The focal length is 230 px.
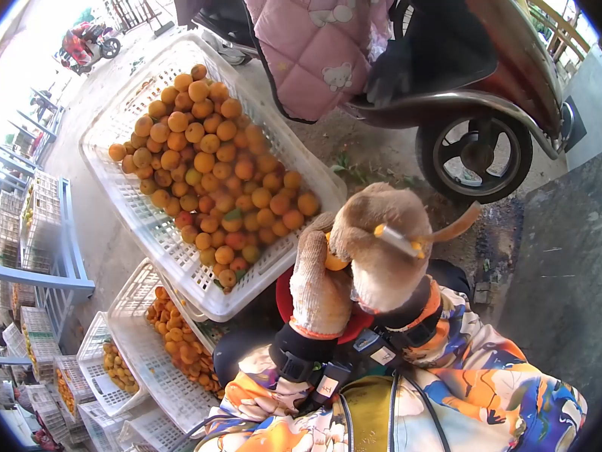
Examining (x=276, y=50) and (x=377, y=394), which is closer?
(x=377, y=394)

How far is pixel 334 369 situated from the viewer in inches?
9.07

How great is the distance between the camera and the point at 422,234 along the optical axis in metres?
0.149

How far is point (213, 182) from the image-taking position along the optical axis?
21.31 inches

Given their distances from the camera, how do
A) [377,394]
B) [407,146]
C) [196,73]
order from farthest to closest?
[407,146] → [196,73] → [377,394]

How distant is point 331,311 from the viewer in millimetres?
243

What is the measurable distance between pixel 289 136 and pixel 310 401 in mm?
441

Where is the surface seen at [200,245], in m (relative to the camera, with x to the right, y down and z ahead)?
(-0.250, 0.048, 0.534)

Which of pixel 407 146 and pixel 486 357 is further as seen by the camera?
pixel 407 146

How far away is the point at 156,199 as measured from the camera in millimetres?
506

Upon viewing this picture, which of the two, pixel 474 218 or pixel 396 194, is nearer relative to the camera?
pixel 396 194

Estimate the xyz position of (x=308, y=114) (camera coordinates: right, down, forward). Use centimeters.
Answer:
(1.8, -27.4, 52.3)

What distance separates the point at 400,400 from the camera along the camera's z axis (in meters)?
0.189

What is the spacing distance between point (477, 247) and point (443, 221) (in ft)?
0.669

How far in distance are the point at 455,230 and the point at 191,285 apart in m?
0.863

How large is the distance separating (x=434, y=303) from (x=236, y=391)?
10.96 inches

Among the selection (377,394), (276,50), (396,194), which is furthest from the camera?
(276,50)

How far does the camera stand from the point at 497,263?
70.0cm

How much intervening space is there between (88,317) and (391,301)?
1.794 m

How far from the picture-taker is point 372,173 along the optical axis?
837mm

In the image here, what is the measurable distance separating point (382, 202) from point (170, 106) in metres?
0.576

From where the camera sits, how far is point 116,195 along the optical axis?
1.218ft

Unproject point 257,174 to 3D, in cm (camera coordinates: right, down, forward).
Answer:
(-11.1, -13.0, 56.5)
